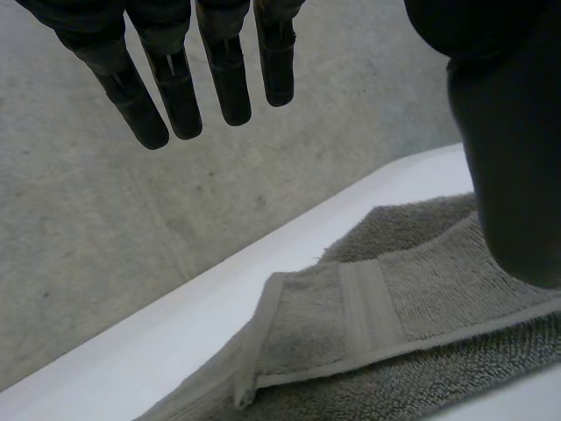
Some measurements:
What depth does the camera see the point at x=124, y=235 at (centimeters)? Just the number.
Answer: 61.2
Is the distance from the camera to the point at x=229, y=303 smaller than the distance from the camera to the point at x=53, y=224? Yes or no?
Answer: Yes.
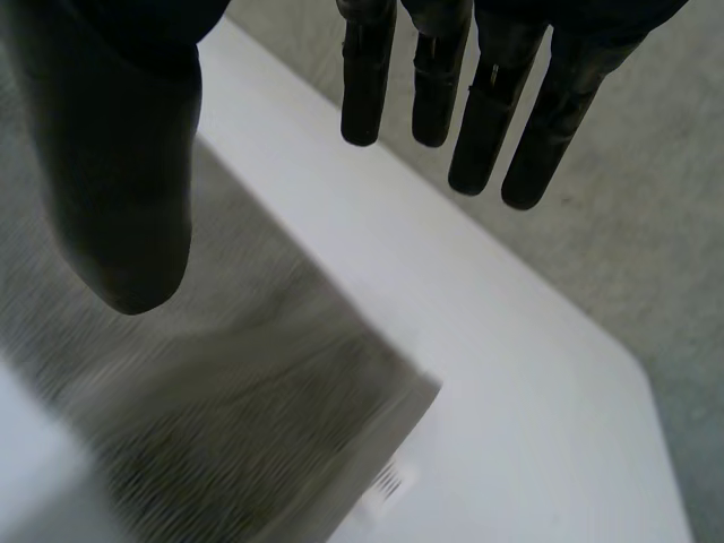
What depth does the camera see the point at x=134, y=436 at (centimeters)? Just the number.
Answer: 18.9
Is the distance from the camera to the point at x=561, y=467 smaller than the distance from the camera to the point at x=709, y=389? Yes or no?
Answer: Yes.
